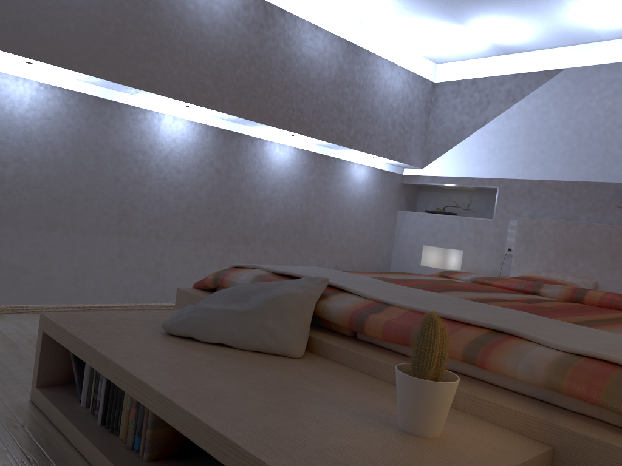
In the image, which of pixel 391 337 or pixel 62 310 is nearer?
pixel 391 337

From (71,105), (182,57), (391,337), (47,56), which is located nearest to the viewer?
(391,337)

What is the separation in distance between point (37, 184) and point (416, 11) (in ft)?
9.41

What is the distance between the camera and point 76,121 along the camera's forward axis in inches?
125

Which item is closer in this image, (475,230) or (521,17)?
(521,17)

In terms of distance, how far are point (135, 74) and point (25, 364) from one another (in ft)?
5.71

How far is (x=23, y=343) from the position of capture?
2.51m

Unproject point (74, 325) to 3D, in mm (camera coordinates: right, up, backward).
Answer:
(-766, -300, -1744)

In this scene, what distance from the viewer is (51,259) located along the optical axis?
3.15m

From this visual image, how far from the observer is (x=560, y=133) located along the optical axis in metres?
4.27

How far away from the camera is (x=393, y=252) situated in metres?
5.35

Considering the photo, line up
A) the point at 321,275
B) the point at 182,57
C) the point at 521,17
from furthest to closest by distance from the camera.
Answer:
the point at 521,17 → the point at 182,57 → the point at 321,275

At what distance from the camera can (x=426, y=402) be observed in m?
1.16

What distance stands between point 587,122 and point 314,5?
7.42 feet

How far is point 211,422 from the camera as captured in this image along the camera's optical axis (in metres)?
1.10

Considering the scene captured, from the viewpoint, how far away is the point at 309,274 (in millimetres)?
2290

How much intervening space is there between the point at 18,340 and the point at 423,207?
3.97 metres

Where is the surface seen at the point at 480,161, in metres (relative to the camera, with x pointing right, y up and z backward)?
(1.50, 0.63, -4.75)

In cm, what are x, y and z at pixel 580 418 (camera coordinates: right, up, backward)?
(64, -44, -128)

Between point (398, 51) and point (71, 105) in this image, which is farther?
point (398, 51)

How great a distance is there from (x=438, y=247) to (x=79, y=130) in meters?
2.77

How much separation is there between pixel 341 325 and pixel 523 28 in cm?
325

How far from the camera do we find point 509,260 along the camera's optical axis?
448 centimetres
